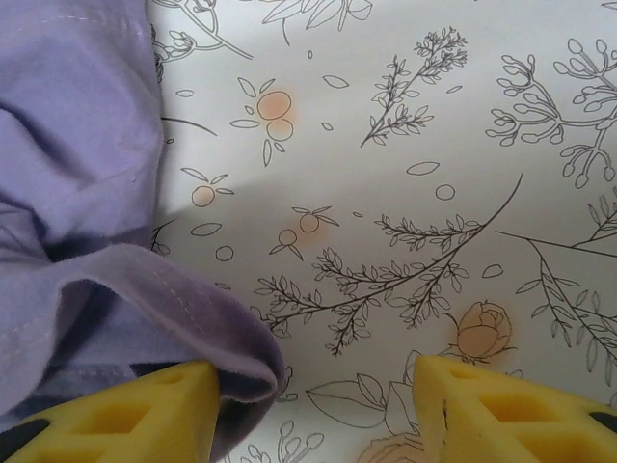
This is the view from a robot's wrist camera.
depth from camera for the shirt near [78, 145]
Its depth is about 13.5 cm.
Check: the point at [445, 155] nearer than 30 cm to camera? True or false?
True.
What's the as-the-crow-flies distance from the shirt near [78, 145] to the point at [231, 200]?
It comes to 5.9 cm.
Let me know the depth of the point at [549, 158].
I'd say 12.7 cm.
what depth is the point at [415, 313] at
It's roughly 12.4 cm from the lens.
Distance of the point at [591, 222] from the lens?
Close to 12.2 cm.
